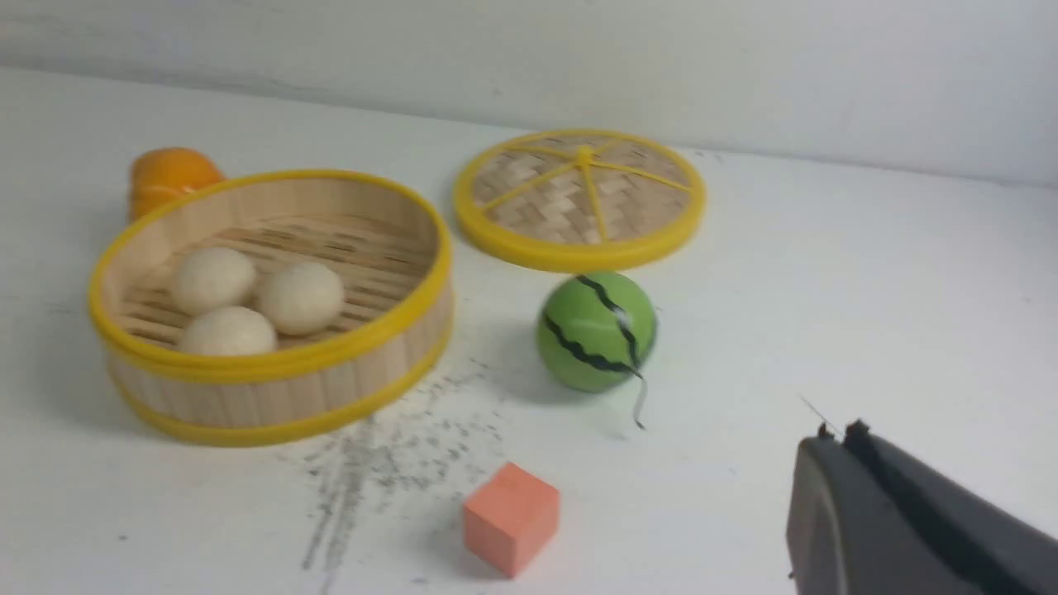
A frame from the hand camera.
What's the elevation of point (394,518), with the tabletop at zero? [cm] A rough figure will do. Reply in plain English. It's 0 centimeters up.
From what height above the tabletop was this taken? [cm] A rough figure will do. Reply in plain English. It's 34 centimeters up.
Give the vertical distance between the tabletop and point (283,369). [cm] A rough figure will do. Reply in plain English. Its height is 6 centimeters.
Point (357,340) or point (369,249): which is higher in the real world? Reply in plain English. Point (357,340) is higher.
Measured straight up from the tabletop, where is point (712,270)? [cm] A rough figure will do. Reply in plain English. It's 0 centimeters up.
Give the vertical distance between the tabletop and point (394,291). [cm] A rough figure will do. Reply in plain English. It's 3 centimeters up.
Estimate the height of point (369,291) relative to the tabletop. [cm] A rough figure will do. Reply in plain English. Its height is 3 centimeters.
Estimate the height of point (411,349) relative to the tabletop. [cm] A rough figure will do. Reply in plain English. Its height is 3 centimeters.
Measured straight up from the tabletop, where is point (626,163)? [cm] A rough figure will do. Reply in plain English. It's 4 centimeters up.
